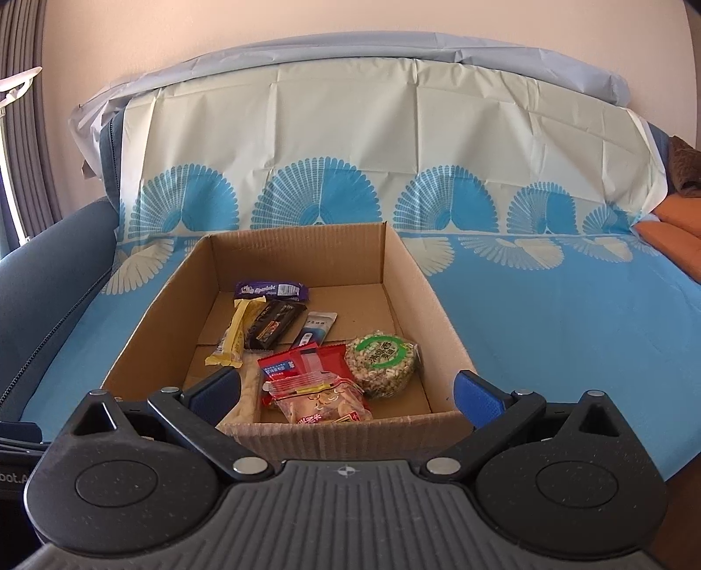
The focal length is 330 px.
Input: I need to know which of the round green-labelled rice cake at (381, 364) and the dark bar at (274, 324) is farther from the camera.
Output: the dark bar
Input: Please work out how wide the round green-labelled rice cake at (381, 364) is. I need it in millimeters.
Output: About 69 mm, judging by the image.
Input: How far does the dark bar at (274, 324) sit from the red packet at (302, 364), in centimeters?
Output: It's about 11.6 cm.
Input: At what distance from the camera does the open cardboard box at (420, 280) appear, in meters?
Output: Somewhere near 0.326 m.
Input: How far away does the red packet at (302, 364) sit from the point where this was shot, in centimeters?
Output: Maybe 30.5 cm.
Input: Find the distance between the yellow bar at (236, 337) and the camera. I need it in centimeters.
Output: Approximately 33.3 cm.
